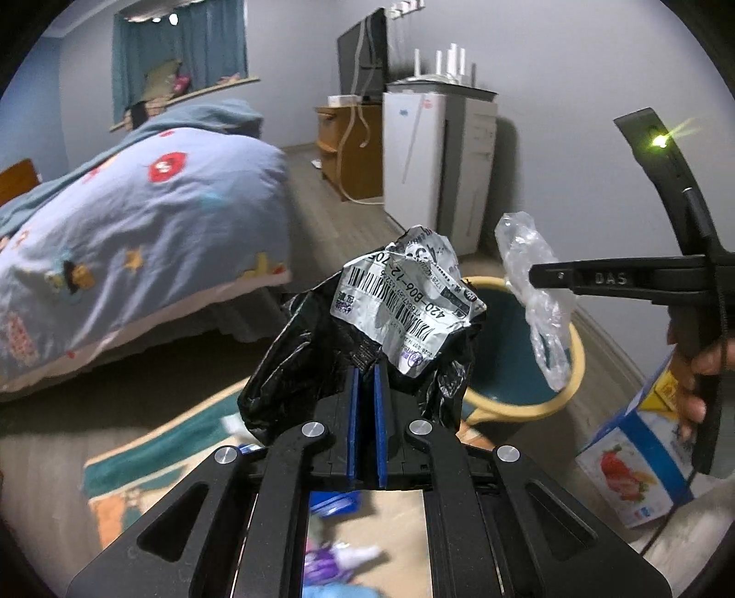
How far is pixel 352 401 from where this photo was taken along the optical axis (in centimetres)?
9.2

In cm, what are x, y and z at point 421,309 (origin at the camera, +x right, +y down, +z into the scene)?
(2.6, 0.3, 13.8)

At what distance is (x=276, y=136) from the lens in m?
2.42

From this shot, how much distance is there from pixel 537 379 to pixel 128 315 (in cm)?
74.9

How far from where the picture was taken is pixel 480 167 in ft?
2.55

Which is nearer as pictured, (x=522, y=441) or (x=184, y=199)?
(x=184, y=199)

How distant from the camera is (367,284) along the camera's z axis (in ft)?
0.45

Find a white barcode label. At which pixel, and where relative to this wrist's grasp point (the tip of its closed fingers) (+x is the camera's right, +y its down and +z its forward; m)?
(404, 304), offset (0.018, -0.035, 0.006)

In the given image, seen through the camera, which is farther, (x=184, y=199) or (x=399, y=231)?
(x=399, y=231)

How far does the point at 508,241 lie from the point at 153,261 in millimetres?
487

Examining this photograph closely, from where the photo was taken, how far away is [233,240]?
1.216 ft

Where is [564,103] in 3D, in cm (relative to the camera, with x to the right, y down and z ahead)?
(53.2, -54.3, 47.5)

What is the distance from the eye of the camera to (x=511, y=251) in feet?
0.68

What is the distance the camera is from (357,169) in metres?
1.29

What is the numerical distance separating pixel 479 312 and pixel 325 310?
76mm

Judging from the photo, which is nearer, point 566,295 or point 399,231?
point 566,295

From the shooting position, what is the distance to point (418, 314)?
5.40 inches
